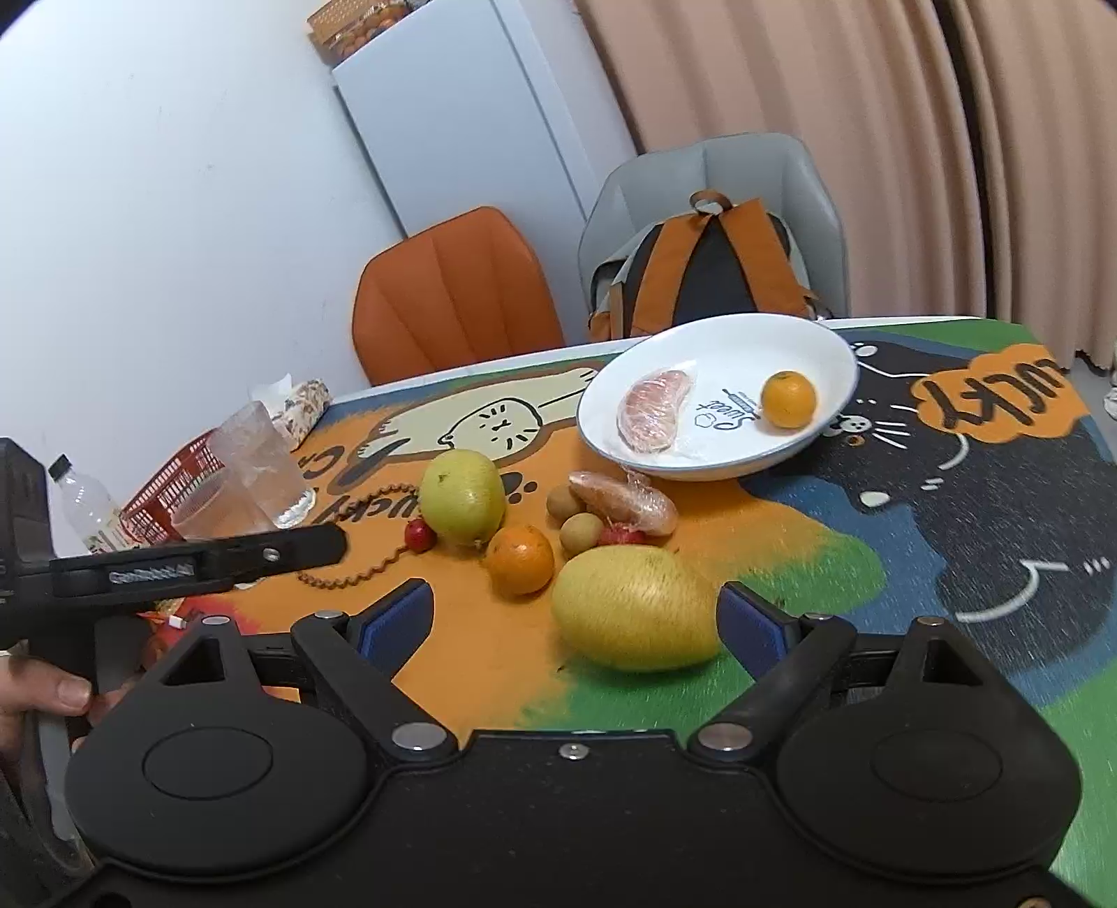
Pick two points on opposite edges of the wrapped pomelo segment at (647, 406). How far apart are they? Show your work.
Real size: about 4.4 cm
Endpoints: (623, 399), (679, 417)
Size in pixels = sqrt((679 - 623)^2 + (417 - 399)^2) = 59 px
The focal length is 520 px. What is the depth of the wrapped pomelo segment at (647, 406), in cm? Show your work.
Depth = focal length * real size / size in pixels = 520 * 4.4 / 59 = 38.8 cm
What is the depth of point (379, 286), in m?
1.11
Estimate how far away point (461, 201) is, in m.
1.10
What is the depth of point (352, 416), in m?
0.69
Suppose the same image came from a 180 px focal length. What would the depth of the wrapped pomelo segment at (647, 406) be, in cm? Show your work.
Depth = focal length * real size / size in pixels = 180 * 4.4 / 59 = 13.4 cm
